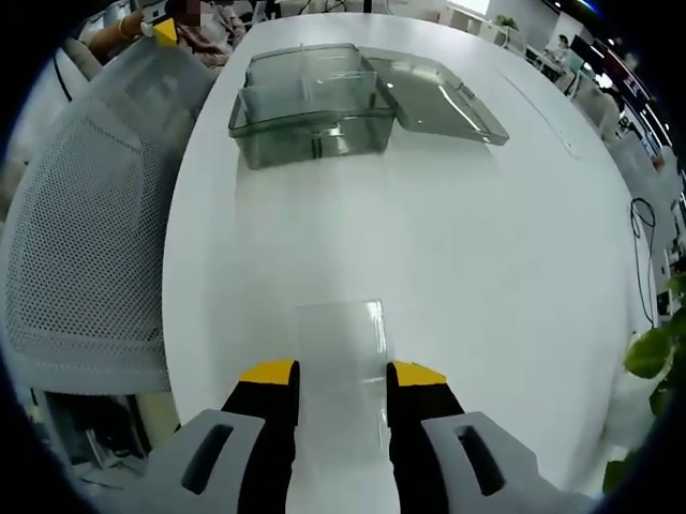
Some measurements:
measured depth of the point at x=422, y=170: 6 inches
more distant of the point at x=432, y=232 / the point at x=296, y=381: the point at x=432, y=232
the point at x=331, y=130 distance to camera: 5 inches
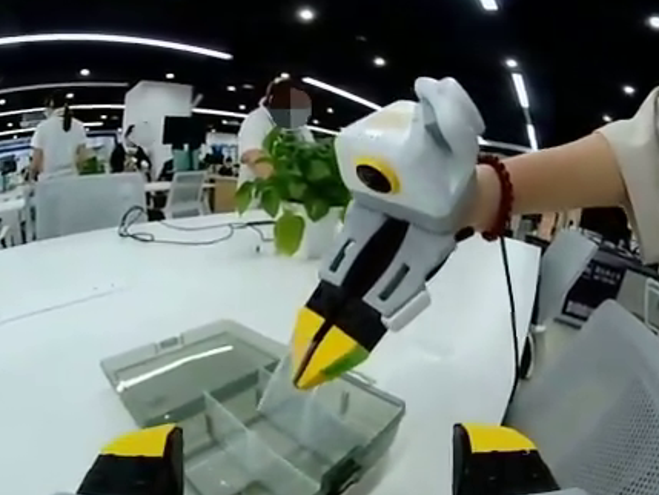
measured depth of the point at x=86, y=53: 123 inches
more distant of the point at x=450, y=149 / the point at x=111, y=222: the point at x=111, y=222
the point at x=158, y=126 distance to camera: 185 inches
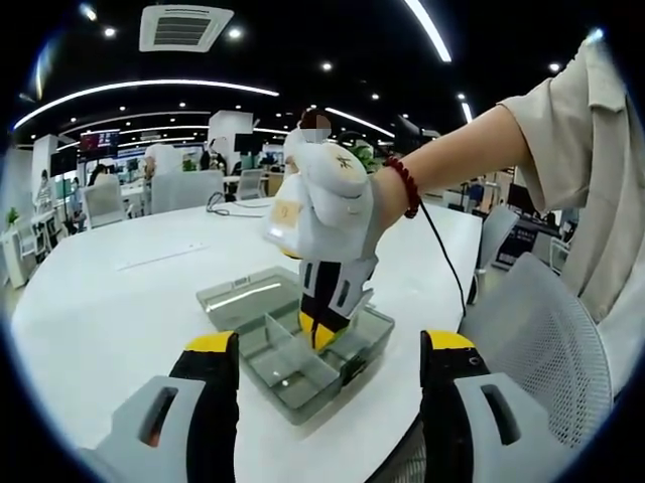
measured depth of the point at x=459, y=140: 6 inches
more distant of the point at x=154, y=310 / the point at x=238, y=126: the point at x=238, y=126
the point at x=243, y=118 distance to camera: 185 inches
